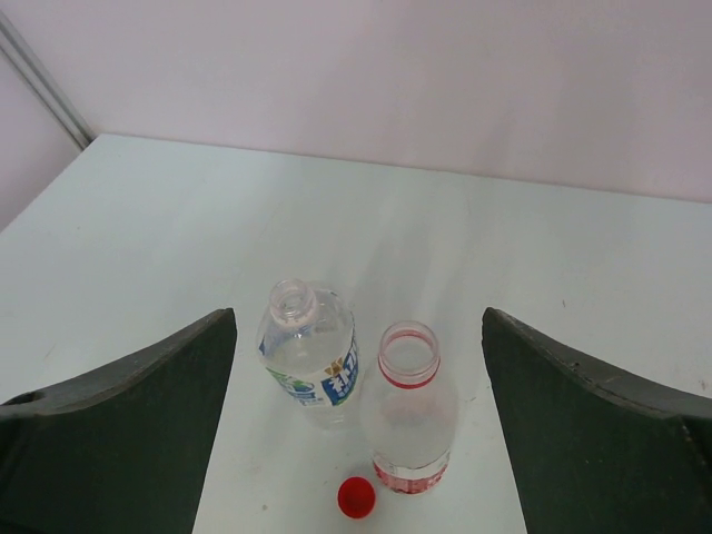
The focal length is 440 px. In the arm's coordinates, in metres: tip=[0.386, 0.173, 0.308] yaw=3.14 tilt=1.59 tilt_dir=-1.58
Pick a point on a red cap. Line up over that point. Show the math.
Red cap: at (357, 494)
Going straight down, the gripper lands at: (396, 445)
Error right in the image ≈ -0.047 m
Error up in the image ≈ 0.007 m, ignoring height (the point only appears below the landing spot because of the viewpoint)
Image right, in the arm's axes = (cos(yaw), sin(yaw)) = (cos(3.14), sin(3.14)) = (-1.000, 0.002)
Image up, in the arm's axes = (-sin(yaw), cos(yaw)) = (-0.002, -1.000)
Move = error right * image right + error up * image up = -0.047 * (-1.000, 0.002) + 0.007 * (-0.002, -1.000) = (0.047, -0.007) m
New position = tip + move = (0.386, 0.173) + (0.047, -0.007) = (0.433, 0.166) m
Length of the move = sqrt(0.047^2 + (-0.007)^2) = 0.048 m
Already lined up (within 0.02 m)? 0.048 >= 0.02, so no
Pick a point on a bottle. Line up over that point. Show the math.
Bottle: at (307, 349)
Going straight down, the gripper lands at: (396, 445)
Error right in the image ≈ -0.055 m
Error up in the image ≈ 0.064 m
Image right, in the arm's axes = (cos(yaw), sin(yaw)) = (cos(3.14), sin(3.14)) = (-1.000, 0.002)
Image up, in the arm's axes = (-sin(yaw), cos(yaw)) = (-0.002, -1.000)
Move = error right * image right + error up * image up = -0.055 * (-1.000, 0.002) + 0.064 * (-0.002, -1.000) = (0.055, -0.064) m
New position = tip + move = (0.386, 0.173) + (0.055, -0.064) = (0.441, 0.109) m
Length of the move = sqrt(0.055^2 + (-0.064)^2) = 0.084 m
Already lined up (within 0.02 m)? 0.084 >= 0.02, so no
